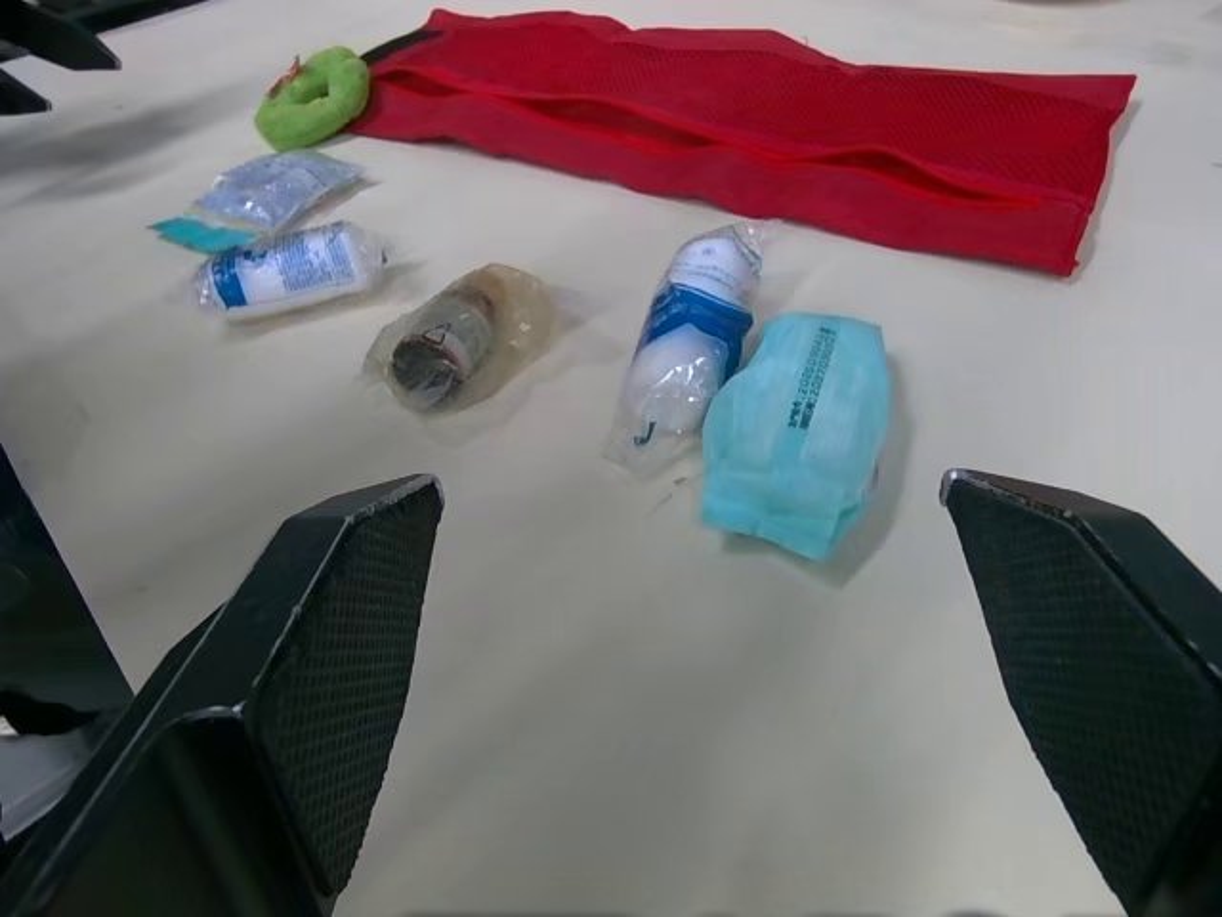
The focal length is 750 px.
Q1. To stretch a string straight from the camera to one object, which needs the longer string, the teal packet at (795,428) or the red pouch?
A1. the red pouch

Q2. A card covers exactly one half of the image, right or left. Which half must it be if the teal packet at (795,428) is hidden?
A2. right

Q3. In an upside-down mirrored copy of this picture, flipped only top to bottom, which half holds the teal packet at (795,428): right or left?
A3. right

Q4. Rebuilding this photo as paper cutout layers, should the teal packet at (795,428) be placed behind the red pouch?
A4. no

